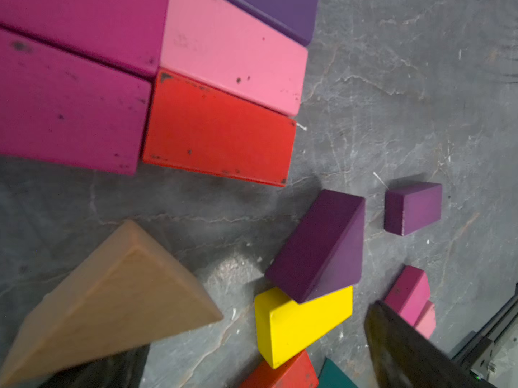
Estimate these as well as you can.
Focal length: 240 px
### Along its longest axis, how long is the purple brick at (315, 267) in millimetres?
Approximately 56 millimetres.

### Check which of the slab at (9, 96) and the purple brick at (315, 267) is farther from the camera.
The purple brick.

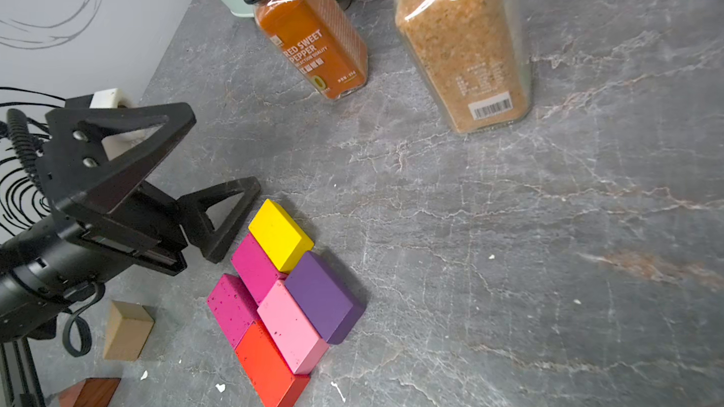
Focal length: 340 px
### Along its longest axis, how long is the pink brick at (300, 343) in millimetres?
Approximately 61 millimetres.

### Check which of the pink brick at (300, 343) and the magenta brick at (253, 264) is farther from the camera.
The magenta brick.

